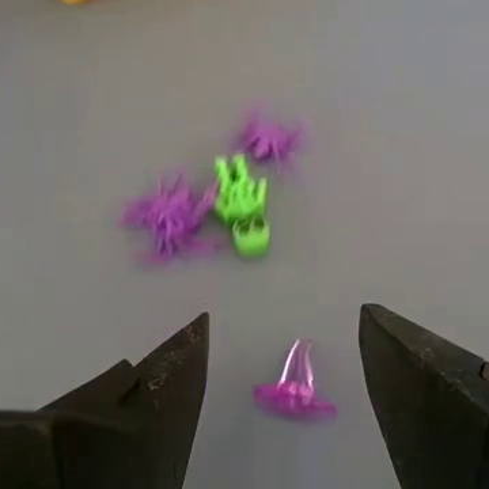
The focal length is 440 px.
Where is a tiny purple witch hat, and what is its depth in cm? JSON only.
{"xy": [288, 398], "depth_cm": 12.6}
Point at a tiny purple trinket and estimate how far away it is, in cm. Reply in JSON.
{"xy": [170, 212], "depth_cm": 14.2}
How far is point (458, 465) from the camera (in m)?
0.07
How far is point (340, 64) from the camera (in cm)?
18.1
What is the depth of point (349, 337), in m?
0.14
